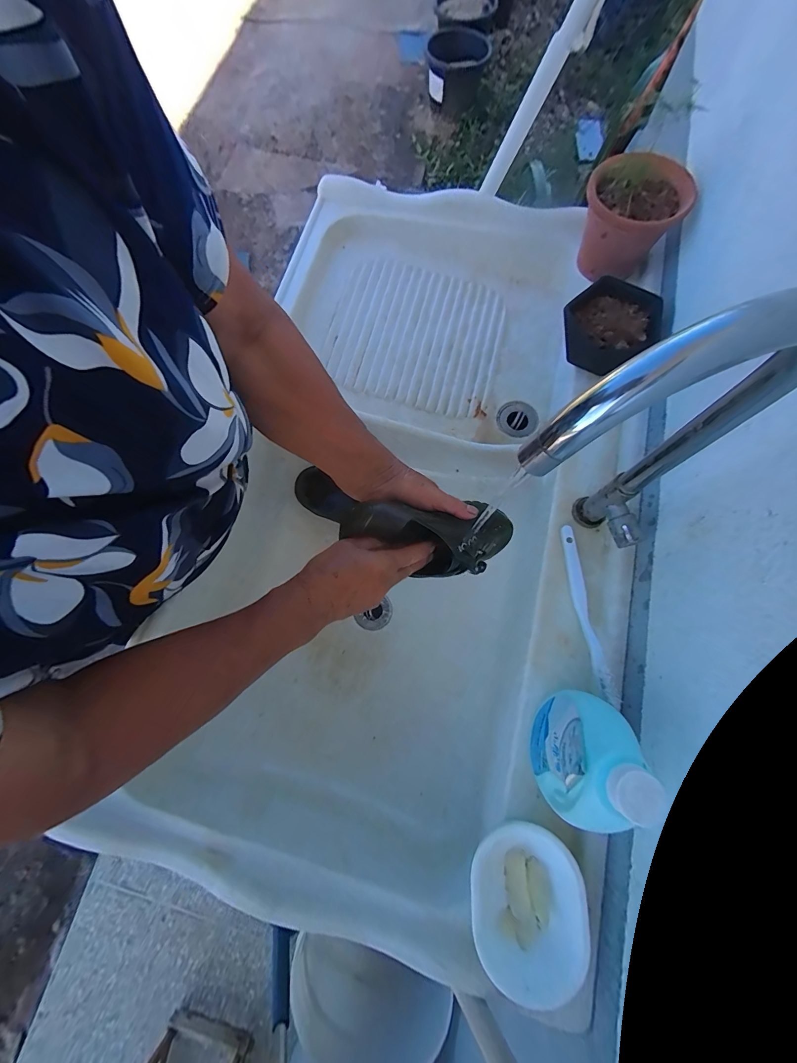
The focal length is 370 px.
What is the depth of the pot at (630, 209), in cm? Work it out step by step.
Edges: (684, 166), (583, 276)
Real size across the view ≈ 21.5 cm
Size in the image = √((684 − 583)² + (276 − 166)²) = 149 px
Distance = focal length × real size ÷ size in the image = 370 × 21.5 ÷ 149 = 53.4 cm
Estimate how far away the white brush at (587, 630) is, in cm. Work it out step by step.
Edges: (562, 527), (611, 704)
Real size across the view ≈ 21.2 cm
Size in the image = √((611 − 562)² + (704 − 527)²) = 184 px
Distance = focal length × real size ÷ size in the image = 370 × 21.2 ÷ 184 = 42.6 cm
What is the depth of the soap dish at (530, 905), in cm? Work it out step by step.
Edges: (530, 823), (530, 1009)
Real size across the view ≈ 17.6 cm
Size in the image = 1009 − 823 = 186 px
Distance = focal length × real size ÷ size in the image = 370 × 17.6 ÷ 186 = 35.0 cm
